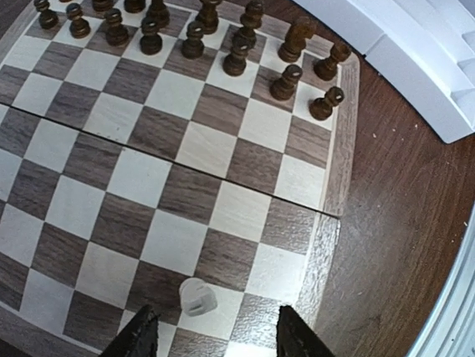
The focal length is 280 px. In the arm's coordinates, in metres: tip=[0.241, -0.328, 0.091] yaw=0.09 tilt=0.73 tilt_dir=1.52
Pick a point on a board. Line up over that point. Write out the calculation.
Board: pixel (111, 173)
Where the gripper would land: (205, 298)
Offset right in the image: about -0.055 m
Offset up in the image: about 0.067 m
Image right, in the arm's axes = (cos(yaw), sin(yaw)) = (cos(0.09), sin(0.09)) = (0.996, 0.090)
Image up, in the arm's axes = (-sin(yaw), cos(yaw)) = (-0.090, 0.996)
Move = offset right * image right + offset up * image up = -0.055 * (0.996, 0.090) + 0.067 * (-0.090, 0.996) = (-0.061, 0.062) m
Target = tip + move = (0.241, -0.328) + (-0.061, 0.062) = (0.180, -0.266) m
Length of the move = sqrt((-0.061)^2 + 0.062^2) = 0.087 m
Already lined up (within 0.02 m)? 0.087 >= 0.02, so no
